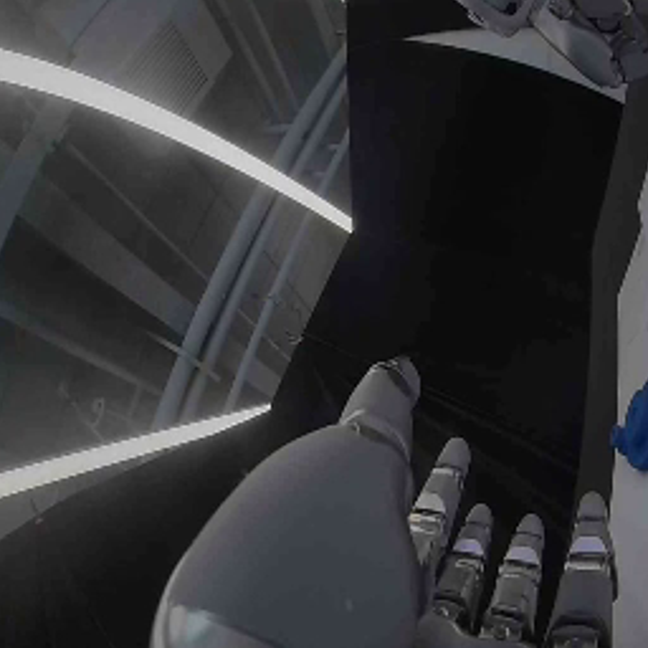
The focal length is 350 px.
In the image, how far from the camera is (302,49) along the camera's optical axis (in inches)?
113.47

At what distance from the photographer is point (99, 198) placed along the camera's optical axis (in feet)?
6.836

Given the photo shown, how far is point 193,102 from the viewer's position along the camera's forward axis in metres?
2.598

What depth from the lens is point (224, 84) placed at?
8.687 feet

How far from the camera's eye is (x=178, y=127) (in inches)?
62.53

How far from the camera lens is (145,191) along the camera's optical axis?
2323 mm

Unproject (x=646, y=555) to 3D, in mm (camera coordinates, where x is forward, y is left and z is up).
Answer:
(112, -174, -91)

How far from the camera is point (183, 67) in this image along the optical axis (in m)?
2.417

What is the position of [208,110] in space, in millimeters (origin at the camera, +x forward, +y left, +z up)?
(2653, 958, 1448)

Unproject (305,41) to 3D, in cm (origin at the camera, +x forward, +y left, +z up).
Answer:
(287.0, 20.7, 210.2)

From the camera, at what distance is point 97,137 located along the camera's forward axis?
6.375 ft

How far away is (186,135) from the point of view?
1.618 metres
